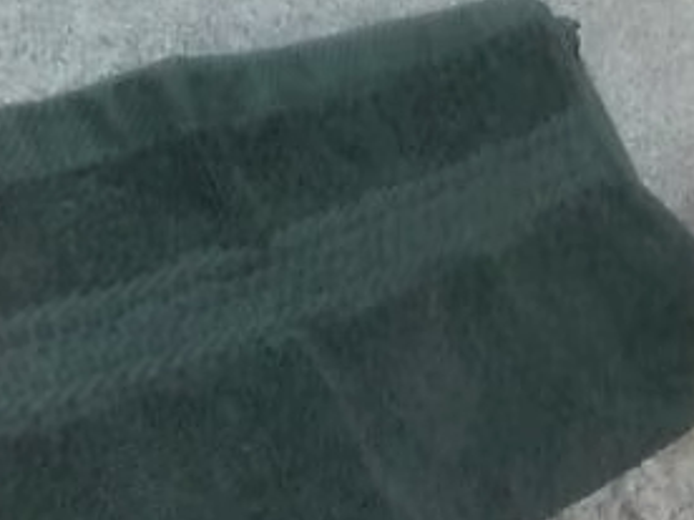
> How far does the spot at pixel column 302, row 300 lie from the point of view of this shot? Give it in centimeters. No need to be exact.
37 cm.
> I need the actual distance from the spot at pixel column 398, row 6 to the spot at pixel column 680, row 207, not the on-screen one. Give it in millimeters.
108 mm.
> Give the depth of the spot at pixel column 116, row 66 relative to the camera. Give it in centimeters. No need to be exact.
37 cm.
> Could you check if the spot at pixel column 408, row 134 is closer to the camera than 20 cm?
No.
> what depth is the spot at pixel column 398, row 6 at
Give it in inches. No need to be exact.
17 in.
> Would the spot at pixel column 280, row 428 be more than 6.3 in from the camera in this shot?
Yes.
